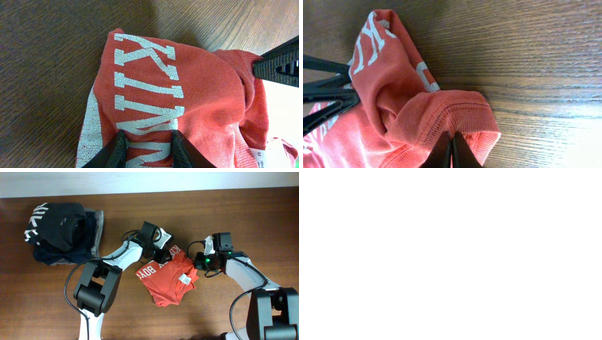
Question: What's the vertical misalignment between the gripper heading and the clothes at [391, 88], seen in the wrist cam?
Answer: 22 millimeters up

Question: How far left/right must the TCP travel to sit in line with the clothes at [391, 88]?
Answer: 43 millimeters to the left

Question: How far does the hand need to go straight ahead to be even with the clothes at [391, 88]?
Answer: 27 millimeters

